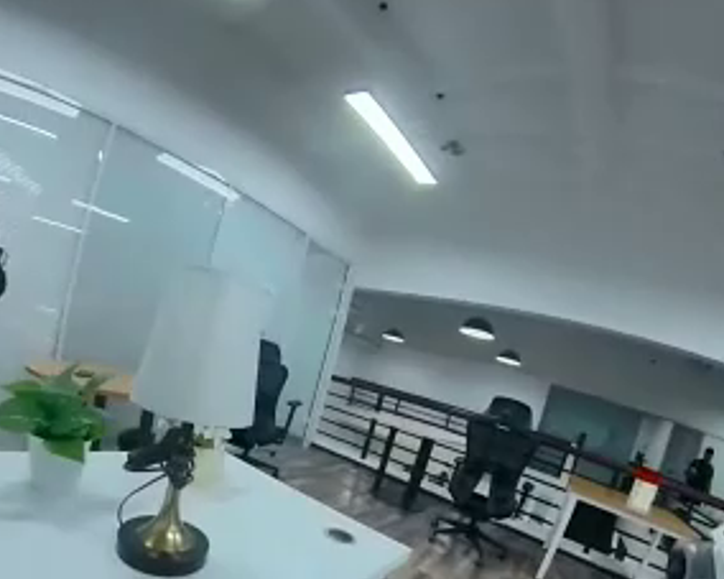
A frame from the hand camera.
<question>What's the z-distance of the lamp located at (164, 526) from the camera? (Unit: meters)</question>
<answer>It's 0.369 meters away.</answer>
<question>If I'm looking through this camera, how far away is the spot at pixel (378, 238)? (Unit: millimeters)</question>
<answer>Roughly 4691 millimeters.</answer>
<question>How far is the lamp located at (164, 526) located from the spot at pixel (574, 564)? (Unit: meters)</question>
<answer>3.740 meters or so.</answer>
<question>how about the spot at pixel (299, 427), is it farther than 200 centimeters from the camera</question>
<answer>yep</answer>
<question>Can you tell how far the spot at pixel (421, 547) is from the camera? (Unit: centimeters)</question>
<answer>The camera is 225.4 centimeters from the spot at pixel (421, 547).</answer>
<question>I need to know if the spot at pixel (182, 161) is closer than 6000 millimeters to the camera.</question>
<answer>yep</answer>
